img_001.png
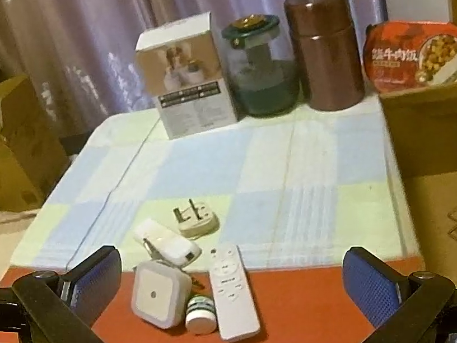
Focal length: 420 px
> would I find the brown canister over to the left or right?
right
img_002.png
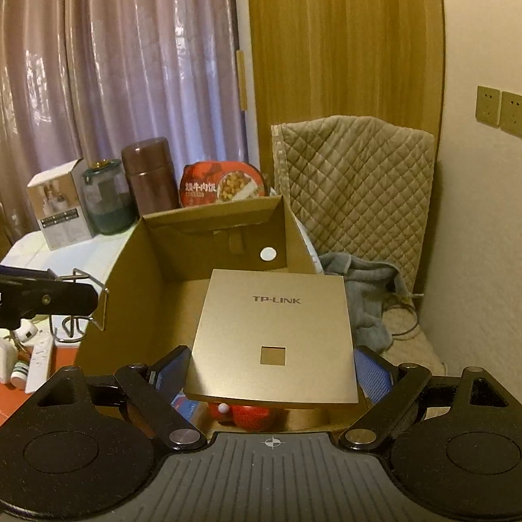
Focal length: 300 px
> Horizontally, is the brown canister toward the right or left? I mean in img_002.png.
left
